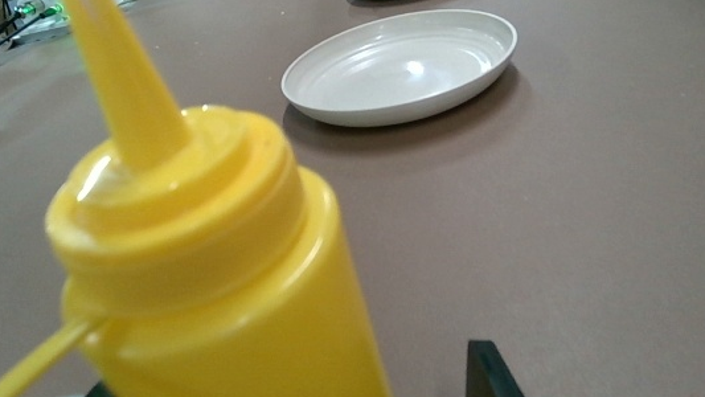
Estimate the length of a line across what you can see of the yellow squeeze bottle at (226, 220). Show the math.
True size ≈ 4.1 cm
Edge pixels: (65, 268), (331, 190)
Size in the image = √((331 - 65)² + (268 - 190)²) = 277 px
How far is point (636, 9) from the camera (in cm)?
45.5
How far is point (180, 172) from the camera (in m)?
0.069
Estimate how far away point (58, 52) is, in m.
0.868
